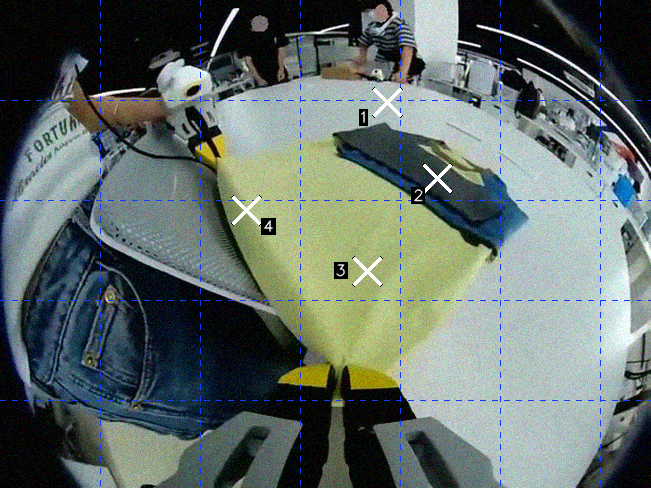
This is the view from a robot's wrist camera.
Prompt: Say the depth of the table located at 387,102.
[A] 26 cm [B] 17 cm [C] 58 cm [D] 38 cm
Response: C

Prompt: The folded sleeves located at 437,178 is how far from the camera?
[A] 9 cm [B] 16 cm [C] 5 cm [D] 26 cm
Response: D

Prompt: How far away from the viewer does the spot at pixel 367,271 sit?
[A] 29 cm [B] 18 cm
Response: B

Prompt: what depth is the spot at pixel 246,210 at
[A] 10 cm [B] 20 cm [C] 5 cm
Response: B

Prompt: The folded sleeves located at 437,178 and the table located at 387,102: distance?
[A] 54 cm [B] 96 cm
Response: A

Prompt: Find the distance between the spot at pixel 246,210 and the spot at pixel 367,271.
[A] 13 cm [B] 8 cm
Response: A

